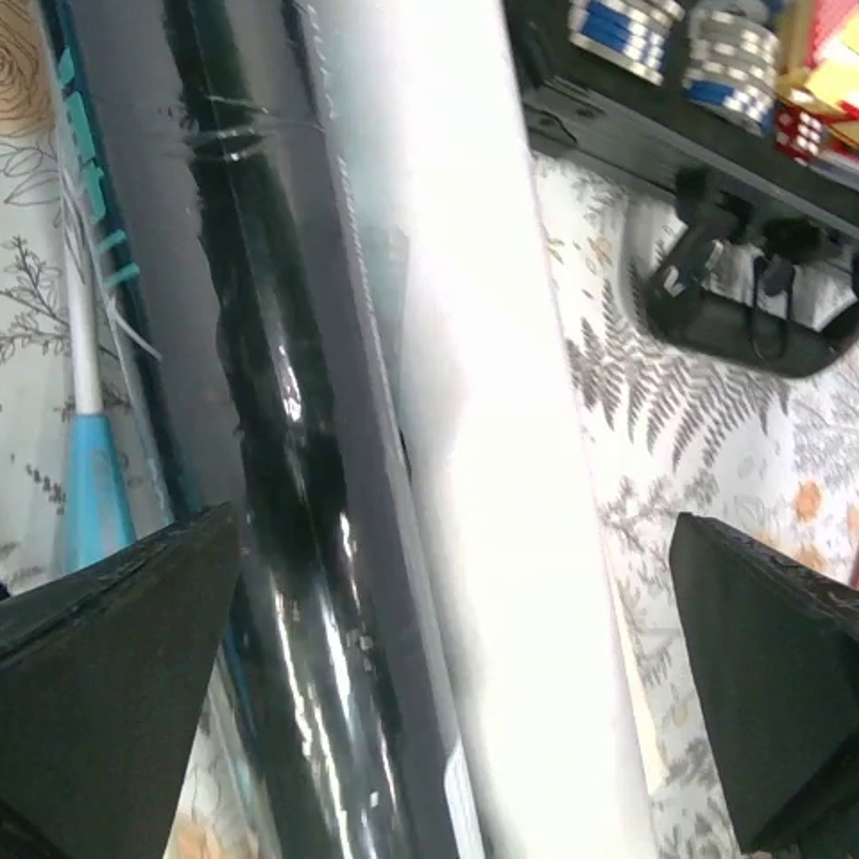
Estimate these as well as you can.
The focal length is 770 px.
After turning the image 90 degrees clockwise, is the long white tube at pixel <421, 97> above or below the dark tube at pixel <206, 179>?
below
Between saying the dark tube at pixel <206, 179> is on the photo's right and saying it is on the photo's left, which is accurate, the second or the first?
the second
